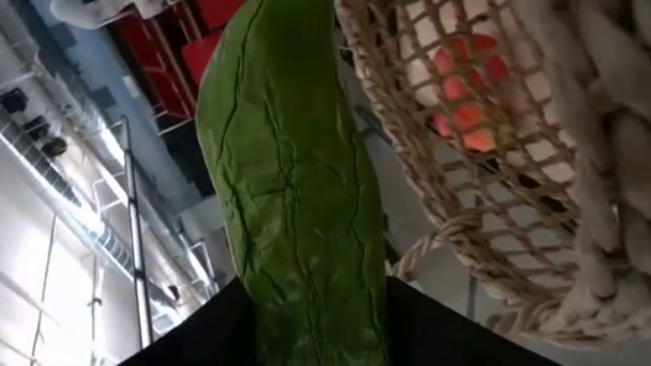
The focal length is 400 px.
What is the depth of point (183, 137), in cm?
521.2
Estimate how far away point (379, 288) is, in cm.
8.7
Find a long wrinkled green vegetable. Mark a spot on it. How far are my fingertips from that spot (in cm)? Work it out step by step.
Where the fingertips would meet: at (323, 296), depth ≈ 11.0 cm
Long wrinkled green vegetable: at (285, 152), depth ≈ 8.4 cm
Forward = object depth - fingertip depth = 8.4 - 11.0 = -2.6 cm
Right of the fingertips ≈ -1.0 cm
Down from the fingertips ≈ -3.4 cm
Total distance = √(forward² + right² + down²) = √((-2.6)² + (-1.0)² + (-3.4)²) = 4.4 cm
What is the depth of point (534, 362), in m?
0.062
